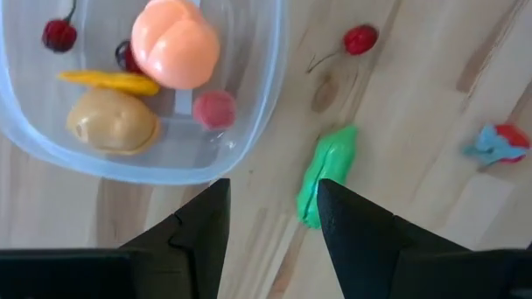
* **fingertip approach offset of the dark red cherry at (58, 35):** 10.0 cm
* **required end effector move to reach the peach-coloured ball at (176, 42):** left: 5.3 cm, up: 5.5 cm, forward: 6.9 cm
* **the dark red cherry at (58, 35) lateral side vs the fingertips:** left
* **the dark red cherry at (58, 35) vertical offset from gripper line, gripper frame:** up: 6.0 cm
